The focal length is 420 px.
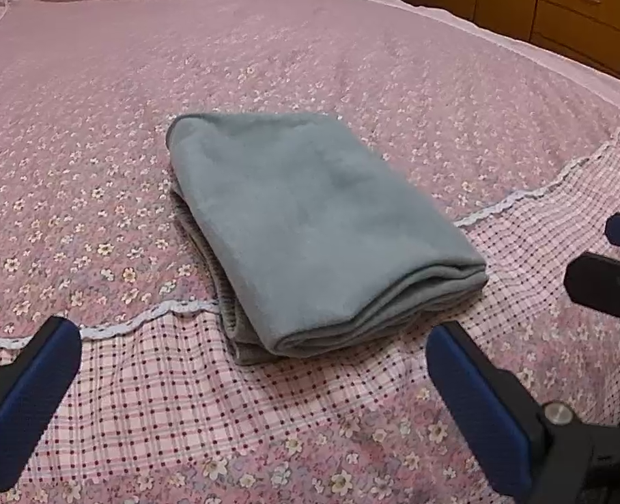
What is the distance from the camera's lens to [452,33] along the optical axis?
2.642 ft

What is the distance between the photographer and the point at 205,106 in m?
0.455

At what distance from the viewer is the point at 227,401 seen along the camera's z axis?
205 millimetres

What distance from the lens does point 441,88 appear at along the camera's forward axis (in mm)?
541

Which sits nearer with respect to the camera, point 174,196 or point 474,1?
point 174,196

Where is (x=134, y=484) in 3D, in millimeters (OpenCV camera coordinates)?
(-78, 114, 163)

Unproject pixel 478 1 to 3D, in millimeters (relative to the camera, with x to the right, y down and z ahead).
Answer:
(947, -1270, 1771)

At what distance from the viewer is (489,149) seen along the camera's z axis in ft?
1.382

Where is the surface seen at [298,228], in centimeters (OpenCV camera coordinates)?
(-0.7, -1.5, 26.9)

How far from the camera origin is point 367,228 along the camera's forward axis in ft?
0.906

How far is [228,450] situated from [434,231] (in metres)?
0.186

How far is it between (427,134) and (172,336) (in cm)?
34.4

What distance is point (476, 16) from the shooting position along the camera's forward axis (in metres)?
1.828

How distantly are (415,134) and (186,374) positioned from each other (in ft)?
1.133

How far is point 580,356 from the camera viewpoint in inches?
9.34

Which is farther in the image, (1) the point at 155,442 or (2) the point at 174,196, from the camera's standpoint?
(2) the point at 174,196

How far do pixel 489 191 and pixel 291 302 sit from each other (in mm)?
250

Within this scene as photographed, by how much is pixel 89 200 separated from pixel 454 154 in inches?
14.06

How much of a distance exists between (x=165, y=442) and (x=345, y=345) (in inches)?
4.15

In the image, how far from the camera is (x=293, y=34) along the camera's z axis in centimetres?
70.8

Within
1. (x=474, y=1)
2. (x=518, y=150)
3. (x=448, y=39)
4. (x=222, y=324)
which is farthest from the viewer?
(x=474, y=1)

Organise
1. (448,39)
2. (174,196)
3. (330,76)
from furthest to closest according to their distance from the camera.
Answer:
(448,39) → (330,76) → (174,196)

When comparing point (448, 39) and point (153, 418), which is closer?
point (153, 418)
